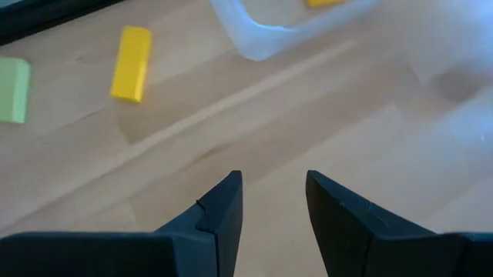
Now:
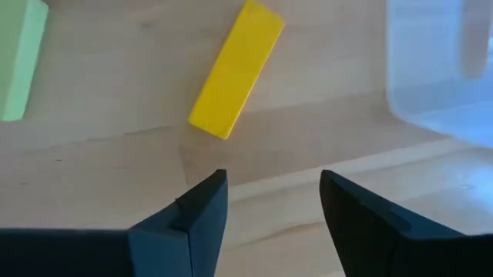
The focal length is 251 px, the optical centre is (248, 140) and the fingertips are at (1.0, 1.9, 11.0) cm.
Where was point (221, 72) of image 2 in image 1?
[121, 64]
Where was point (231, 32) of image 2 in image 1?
[120, 44]
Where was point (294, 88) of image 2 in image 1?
[176, 64]
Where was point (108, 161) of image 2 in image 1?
[73, 136]
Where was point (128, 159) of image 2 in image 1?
[85, 132]
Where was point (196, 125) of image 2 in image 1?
[116, 95]
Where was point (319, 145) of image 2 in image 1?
[206, 91]
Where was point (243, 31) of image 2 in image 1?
[126, 41]
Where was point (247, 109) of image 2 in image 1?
[150, 83]
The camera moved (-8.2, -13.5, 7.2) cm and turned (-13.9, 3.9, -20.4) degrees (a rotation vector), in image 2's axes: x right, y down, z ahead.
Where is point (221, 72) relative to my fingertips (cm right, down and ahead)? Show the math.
Same point in image 1: (121, 64)
Lens distortion: small
Corrected for the turn = (121, 64) rotated by (13.9, -3.9, 20.4) degrees = (132, -65)
Shift in y = -65 − 72 = -137 px
Pixels from centre = -65 − 140 = -205 px
Depth = (focal length × move down − pixels from centre × move ahead) ÷ shift = (251 × (-13.5) − (-205) × 7.2) ÷ (-137) = (-3388.5 − (-1476)) ÷ (-137) = -1912.5 ÷ (-137) = 14.0 cm
Right of the camera = (x − centre x) × depth ÷ focal length = (221 − 248) × 14.0 ÷ 251 = -1.5 cm
Down from the camera = (y − centre y) × depth ÷ focal length = (72 − 140) × 14.0 ÷ 251 = -3.8 cm
From the fingertips = (right, down, depth) − fingertips = (-1.5, -3.8, 14.0) − (1.0, 1.9, 11.0) = (-2.5, -5.7, 3.0) cm
Would closing now pinch that exact spot? no
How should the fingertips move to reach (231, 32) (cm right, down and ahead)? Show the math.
Same point in image 1: (120, 44)
Lens distortion: small
Corrected for the turn = (120, 44) rotated by (13.9, -3.9, 20.4) degrees = (137, -92)
Shift in y = -92 − 32 = -124 px
Pixels from centre = -92 − 140 = -232 px
Depth = (focal length × move down − pixels from centre × move ahead) ÷ shift = (251 × (-13.5) − (-232) × 7.2) ÷ (-124) = (-3388.5 − (-1670.4)) ÷ (-124) = -1718.1 ÷ (-124) = 13.9 cm
Right of the camera = (x − centre x) × depth ÷ focal length = (231 − 248) × 13.9 ÷ 251 = -0.9 cm
Down from the camera = (y − centre y) × depth ÷ focal length = (32 − 140) × 13.9 ÷ 251 = -6.0 cm
From the fingertips = (right, down, depth) − fingertips = (-0.9, -6.0, 13.9) − (1.0, 1.9, 11.0) = (-1.9, -7.9, 2.9) cm
Would closing now pinch that exact spot? no
